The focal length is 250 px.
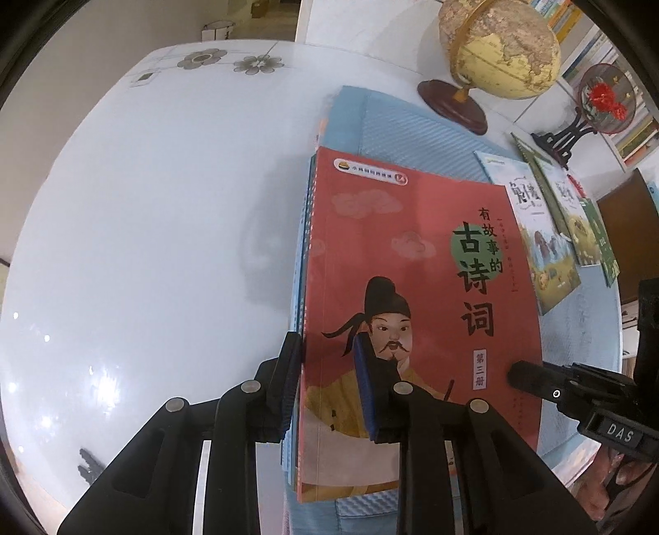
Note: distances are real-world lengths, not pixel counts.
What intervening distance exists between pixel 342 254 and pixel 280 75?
1.001 ft

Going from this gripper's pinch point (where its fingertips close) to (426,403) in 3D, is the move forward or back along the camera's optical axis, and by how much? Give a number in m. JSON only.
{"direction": "back", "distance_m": 0.061}

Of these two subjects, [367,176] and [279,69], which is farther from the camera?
[279,69]

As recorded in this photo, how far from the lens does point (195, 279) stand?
171 millimetres

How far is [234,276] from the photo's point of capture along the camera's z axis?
0.579 ft

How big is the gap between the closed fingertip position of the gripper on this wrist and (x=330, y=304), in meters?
0.019

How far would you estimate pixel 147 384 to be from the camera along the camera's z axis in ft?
0.464

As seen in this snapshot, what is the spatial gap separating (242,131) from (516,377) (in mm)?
320

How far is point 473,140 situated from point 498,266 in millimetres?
243

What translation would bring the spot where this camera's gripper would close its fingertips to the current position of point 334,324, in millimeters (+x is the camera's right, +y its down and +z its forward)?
(4, -9, 0)

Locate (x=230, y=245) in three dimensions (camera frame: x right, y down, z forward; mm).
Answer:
(-74, -22, 183)

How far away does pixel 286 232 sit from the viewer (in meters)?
0.194

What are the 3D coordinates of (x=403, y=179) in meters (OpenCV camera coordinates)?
(0.057, -0.071, 0.173)

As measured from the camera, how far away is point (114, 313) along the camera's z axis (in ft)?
0.494

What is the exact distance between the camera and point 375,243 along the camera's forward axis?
15.2 centimetres

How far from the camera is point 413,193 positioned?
0.171m

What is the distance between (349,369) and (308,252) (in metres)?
0.067

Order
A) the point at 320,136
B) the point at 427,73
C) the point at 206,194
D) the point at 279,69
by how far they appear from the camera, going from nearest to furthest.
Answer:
the point at 206,194, the point at 320,136, the point at 279,69, the point at 427,73

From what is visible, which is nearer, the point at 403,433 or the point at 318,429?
the point at 403,433

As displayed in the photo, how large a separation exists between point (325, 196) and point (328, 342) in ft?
0.285

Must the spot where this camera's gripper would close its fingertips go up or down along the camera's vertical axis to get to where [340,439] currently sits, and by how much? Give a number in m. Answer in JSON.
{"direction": "down", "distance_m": 0.052}

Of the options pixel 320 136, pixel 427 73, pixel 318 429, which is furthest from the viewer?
pixel 427 73

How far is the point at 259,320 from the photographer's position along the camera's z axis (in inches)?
6.70

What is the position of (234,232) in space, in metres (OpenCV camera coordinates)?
(-0.072, -0.033, 0.187)

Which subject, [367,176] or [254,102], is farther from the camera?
[254,102]

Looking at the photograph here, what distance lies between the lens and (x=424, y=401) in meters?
0.071

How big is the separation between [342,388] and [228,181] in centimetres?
18.6
